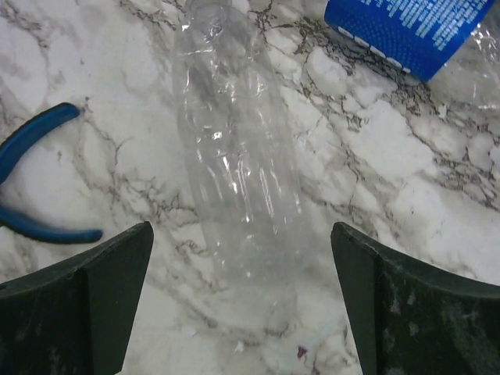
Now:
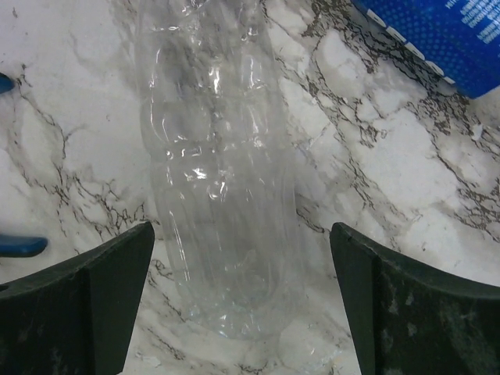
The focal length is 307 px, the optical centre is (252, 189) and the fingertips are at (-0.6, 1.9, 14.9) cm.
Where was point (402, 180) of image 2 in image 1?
[386, 155]
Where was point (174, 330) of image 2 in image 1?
[206, 301]
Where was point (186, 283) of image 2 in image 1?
[215, 258]
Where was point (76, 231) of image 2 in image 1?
[125, 222]
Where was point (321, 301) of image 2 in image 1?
[330, 266]
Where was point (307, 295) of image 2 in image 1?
[317, 260]
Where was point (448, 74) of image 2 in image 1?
[404, 65]
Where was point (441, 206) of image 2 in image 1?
[422, 174]
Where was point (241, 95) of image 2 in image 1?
[251, 102]
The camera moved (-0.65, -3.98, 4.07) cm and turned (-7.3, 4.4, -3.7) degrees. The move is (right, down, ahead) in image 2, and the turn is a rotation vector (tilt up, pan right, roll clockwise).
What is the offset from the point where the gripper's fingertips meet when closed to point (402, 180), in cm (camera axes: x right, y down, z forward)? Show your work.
Same point in image 1: (386, 155)
Lens distortion: small
Without the rotation = (386, 155) rotated by (7.3, -4.4, 3.7) degrees = (364, 124)
Disparity in y = 124 - 180 = -56 px
Pixels from centre = 124 - 189 = -65 px
Depth = (focal length · move down - pixels from centre · move ahead) / disparity = (307 · (-3.98) - (-65) · 4.07) / (-56) = (-1221.86 - (-264.55)) / (-56) = -957.31 / (-56) = 17.1 cm
Right of the camera = (x - centre x) · depth / focal length = (402 - 252) · 17.1 / 307 = 8.4 cm
Down from the camera = (y - centre y) · depth / focal length = (180 - 189) · 17.1 / 307 = -0.5 cm
From the fingertips = (right, down, depth) - fingertips = (8.4, -0.5, 17.1) - (-0.6, 1.9, 14.9) = (9.0, -2.4, 2.2) cm
Would the fingertips close on that exact spot? no
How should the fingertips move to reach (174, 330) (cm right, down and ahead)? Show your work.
Same point in image 1: (206, 301)
Lens distortion: small
Without the rotation = (206, 301) rotated by (7.3, -4.4, 3.7) degrees = (178, 256)
Disparity in y = 256 - 330 = -74 px
Pixels from centre = 256 - 189 = 67 px
Depth = (focal length · move down - pixels from centre · move ahead) / disparity = (307 · (-3.98) - 67 · 4.07) / (-74) = (-1221.86 - 272.69) / (-74) = -1494.55 / (-74) = 20.2 cm
Right of the camera = (x - centre x) · depth / focal length = (174 - 252) · 20.2 / 307 = -5.1 cm
Down from the camera = (y - centre y) · depth / focal length = (330 - 189) · 20.2 / 307 = 9.3 cm
From the fingertips = (right, down, depth) - fingertips = (-5.1, 9.3, 20.2) - (-0.6, 1.9, 14.9) = (-4.5, 7.4, 5.3) cm
Would the fingertips close on that exact spot? no
